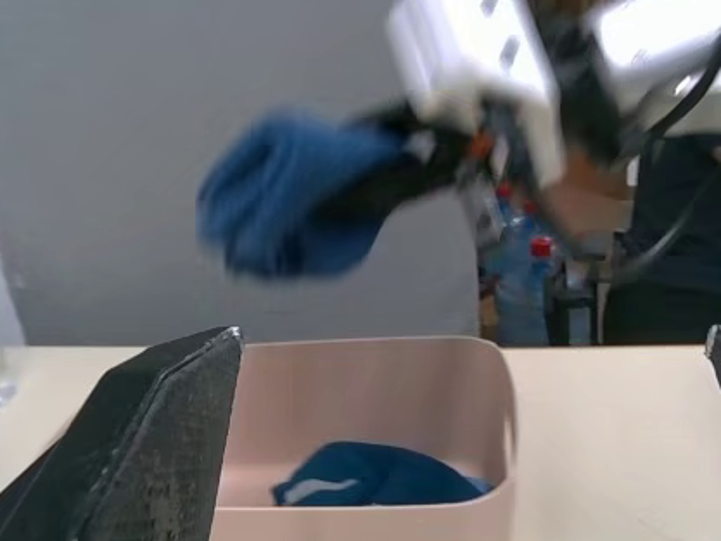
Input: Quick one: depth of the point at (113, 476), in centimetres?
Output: 6.3 cm.
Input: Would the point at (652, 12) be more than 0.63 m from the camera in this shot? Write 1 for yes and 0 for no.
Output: 0
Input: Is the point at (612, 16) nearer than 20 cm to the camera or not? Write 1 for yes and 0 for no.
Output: 0
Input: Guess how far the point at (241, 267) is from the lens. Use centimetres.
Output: 30.4 cm.
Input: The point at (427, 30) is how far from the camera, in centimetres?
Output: 25.6 cm.
